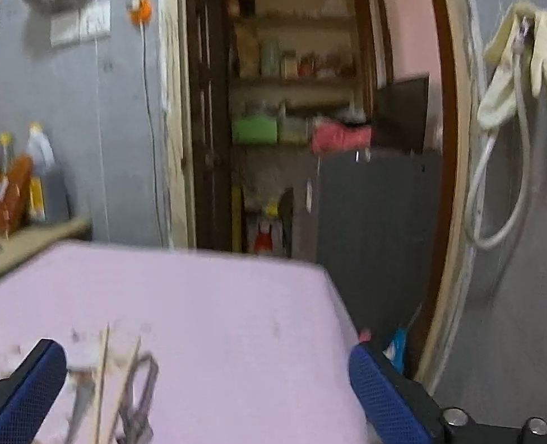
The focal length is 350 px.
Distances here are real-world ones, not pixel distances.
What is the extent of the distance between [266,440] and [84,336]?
0.708 ft

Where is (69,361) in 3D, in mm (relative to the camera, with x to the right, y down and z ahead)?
(-184, 129, 258)

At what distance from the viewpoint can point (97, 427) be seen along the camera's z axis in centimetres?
19.3

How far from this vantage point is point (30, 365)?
0.227 feet

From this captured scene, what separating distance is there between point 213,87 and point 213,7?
0.403m

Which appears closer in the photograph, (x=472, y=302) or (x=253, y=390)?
(x=253, y=390)

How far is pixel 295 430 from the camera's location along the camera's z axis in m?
0.212

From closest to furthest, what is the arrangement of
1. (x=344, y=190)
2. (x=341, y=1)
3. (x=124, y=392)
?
1. (x=124, y=392)
2. (x=344, y=190)
3. (x=341, y=1)

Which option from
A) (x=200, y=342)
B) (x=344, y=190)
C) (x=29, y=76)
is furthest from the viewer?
(x=344, y=190)

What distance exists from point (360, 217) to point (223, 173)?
2.242 feet

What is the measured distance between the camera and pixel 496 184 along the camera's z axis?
709 mm

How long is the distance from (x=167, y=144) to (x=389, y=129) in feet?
3.266

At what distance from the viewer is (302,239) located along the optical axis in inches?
53.91

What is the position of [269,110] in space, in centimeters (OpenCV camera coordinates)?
(-0.4, -62.5, 187.7)

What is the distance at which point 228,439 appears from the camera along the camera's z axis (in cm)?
20.1

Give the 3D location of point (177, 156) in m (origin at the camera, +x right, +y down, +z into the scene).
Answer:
(-0.210, -0.149, 0.745)

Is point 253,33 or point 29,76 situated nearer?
point 29,76

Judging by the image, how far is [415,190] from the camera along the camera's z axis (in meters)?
1.133

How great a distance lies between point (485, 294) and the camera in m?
0.774

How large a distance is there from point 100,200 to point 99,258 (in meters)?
0.318

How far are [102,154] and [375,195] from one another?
841 mm

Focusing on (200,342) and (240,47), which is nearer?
(200,342)

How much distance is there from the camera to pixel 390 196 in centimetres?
113.1
